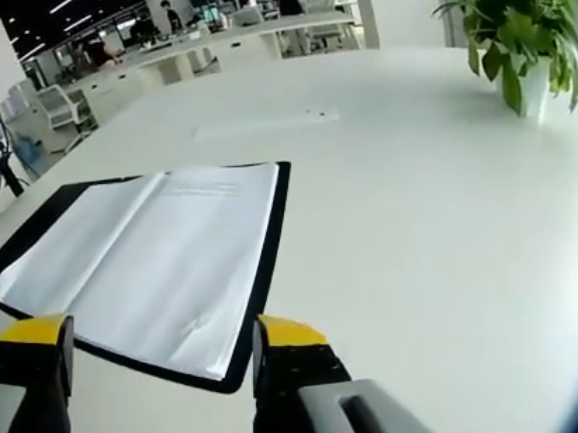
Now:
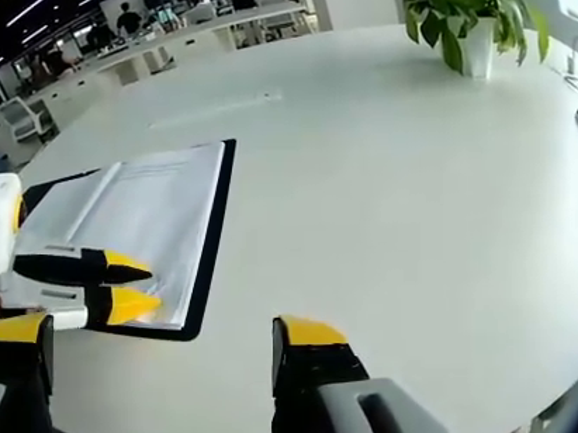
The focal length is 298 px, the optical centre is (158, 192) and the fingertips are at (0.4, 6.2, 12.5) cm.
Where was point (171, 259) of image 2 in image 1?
[216, 294]
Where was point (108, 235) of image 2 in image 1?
[148, 257]
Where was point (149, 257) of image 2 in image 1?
[192, 289]
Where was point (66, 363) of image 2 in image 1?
[92, 399]
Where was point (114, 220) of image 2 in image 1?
[155, 241]
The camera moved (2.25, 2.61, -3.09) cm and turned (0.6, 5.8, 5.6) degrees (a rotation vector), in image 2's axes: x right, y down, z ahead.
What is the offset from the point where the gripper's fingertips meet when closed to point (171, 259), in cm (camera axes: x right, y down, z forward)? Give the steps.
In image 1: (216, 294)
Lens distortion: too large to triangulate
Depth by eye: about 27.9 cm
Right of the camera = (x - centre x) * depth / focal length = (171 - 158) * 27.9 / 298 = 1.2 cm
Down from the camera = (y - centre y) * depth / focal length = (259 - 192) * 27.9 / 298 = 6.3 cm
Offset = (right, down, depth) - fingertips = (1.2, 6.3, 27.9) - (0.4, 6.2, 12.5) = (0.8, 0.1, 15.4) cm
Between the fingers? no
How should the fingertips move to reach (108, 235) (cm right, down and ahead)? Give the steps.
In image 1: (148, 257)
Lens distortion: small
Without the rotation = (148, 257) rotated by (-0.6, -5.8, -5.6) degrees = (124, 263)
Parallax in y = 263 - 235 = 28 px
Pixels from centre = 263 - 192 = 71 px
Depth = (focal length * move down - pixels from centre * move ahead) / parallax = (298 * 2.61 - 71 * (-3.09)) / 28 = (777.78 - (-219.39)) / 28 = 997.17 / 28 = 35.6 cm
Right of the camera = (x - centre x) * depth / focal length = (108 - 158) * 35.6 / 298 = -6.0 cm
Down from the camera = (y - centre y) * depth / focal length = (235 - 192) * 35.6 / 298 = 5.1 cm
Offset = (right, down, depth) - fingertips = (-6.0, 5.1, 35.6) - (0.4, 6.2, 12.5) = (-6.4, -1.1, 23.1) cm
Between the fingers? no
